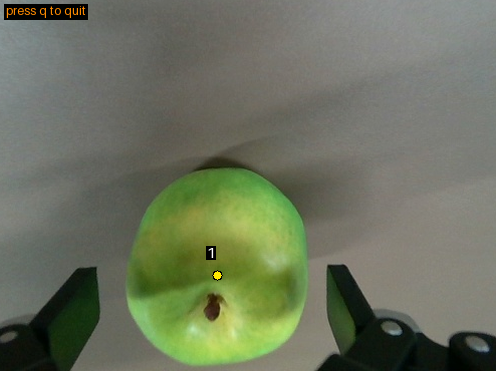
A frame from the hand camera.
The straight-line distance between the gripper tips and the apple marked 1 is 2.2 cm.
